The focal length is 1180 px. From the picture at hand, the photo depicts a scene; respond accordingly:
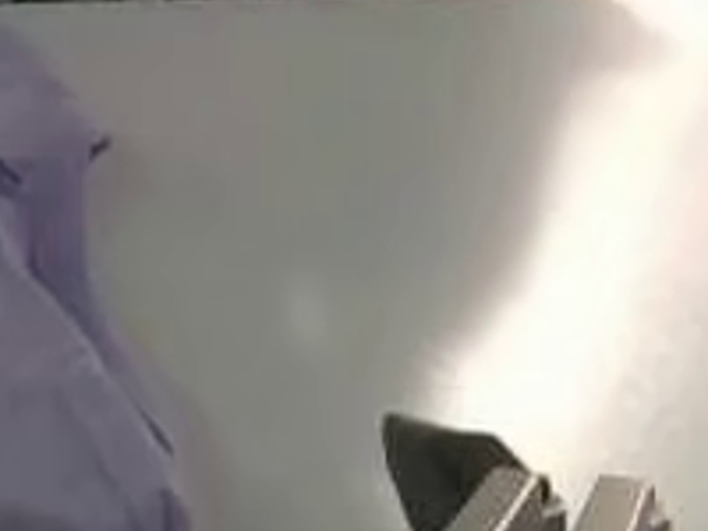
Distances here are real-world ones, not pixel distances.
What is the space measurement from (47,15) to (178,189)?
13.3cm

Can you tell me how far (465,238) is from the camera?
0.362 metres

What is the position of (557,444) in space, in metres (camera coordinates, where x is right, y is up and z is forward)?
(0.046, -0.042, 0.293)

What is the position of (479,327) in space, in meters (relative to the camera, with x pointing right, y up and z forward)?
(0.032, -0.016, 0.327)

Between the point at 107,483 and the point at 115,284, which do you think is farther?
the point at 115,284

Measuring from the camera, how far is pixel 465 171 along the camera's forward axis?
397 mm

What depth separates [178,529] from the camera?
0.803 ft

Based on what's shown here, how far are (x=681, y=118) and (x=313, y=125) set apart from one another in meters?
0.141

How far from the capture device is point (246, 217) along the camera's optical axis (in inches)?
13.87

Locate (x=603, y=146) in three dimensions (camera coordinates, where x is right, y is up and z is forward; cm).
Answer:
(8.4, 4.2, 42.8)

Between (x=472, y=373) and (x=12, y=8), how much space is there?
24.7 centimetres

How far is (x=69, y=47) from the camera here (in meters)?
0.427

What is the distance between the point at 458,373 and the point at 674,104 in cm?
20.1

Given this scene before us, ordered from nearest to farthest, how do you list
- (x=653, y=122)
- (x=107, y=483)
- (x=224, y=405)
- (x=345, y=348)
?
(x=107, y=483) → (x=224, y=405) → (x=345, y=348) → (x=653, y=122)

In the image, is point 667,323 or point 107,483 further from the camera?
point 667,323

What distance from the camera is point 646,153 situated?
42.7cm

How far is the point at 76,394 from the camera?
27.3 cm

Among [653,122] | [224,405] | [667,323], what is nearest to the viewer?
[224,405]

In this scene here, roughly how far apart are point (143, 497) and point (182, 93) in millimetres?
196

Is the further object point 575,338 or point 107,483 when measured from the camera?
point 575,338

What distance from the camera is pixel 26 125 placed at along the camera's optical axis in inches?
14.65

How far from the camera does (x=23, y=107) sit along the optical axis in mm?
380

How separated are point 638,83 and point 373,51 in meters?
0.102
